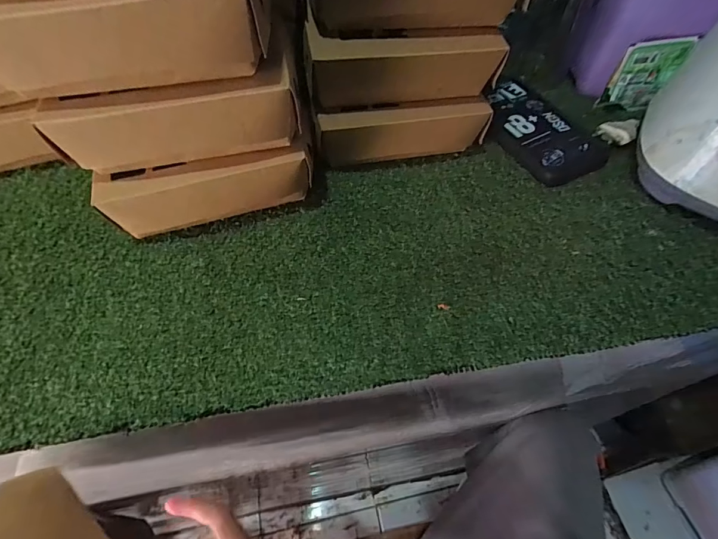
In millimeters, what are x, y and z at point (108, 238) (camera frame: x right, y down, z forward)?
(-190, -24, 307)

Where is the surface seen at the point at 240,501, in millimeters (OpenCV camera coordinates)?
(-321, 626, 1093)

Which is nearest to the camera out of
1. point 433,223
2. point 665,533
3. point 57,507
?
point 57,507

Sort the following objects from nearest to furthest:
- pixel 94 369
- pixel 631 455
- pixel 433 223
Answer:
pixel 94 369 → pixel 433 223 → pixel 631 455

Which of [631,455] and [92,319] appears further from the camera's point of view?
[631,455]

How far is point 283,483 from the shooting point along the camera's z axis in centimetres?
111.8

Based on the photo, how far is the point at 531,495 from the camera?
16.94 inches

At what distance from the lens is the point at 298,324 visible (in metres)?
0.272

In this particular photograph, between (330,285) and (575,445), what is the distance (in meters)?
0.401

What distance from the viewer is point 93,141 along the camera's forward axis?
0.778 feet

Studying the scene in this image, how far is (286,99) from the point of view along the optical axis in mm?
238

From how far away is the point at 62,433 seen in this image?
230 millimetres

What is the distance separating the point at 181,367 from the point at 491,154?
316 millimetres

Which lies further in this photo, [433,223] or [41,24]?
[433,223]

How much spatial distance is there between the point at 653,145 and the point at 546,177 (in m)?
0.083

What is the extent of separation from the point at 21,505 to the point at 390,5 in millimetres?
494

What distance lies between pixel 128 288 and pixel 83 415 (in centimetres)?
8.6

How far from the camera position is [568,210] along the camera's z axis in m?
0.341

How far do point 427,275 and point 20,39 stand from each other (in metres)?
0.260

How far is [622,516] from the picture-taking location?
111.9cm

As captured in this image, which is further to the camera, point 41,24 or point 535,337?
point 535,337

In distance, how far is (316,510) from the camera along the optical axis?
3.551 feet

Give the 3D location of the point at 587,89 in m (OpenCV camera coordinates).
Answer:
(0.245, -0.193, 0.434)
